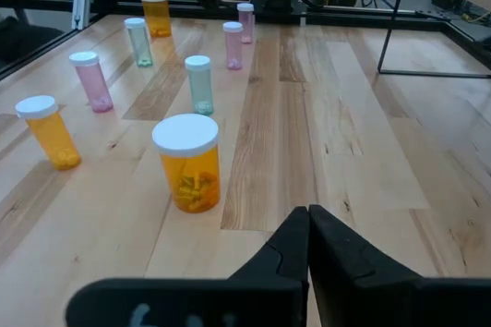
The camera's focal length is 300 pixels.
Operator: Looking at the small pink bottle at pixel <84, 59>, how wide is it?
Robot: about 2.4 cm
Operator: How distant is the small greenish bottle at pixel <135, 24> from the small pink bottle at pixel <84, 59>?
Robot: about 12.7 cm
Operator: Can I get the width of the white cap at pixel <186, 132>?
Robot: about 4.4 cm
